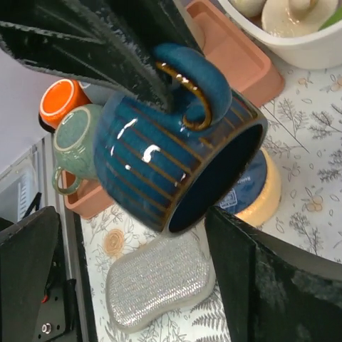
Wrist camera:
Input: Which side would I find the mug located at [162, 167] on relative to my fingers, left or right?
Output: Right.
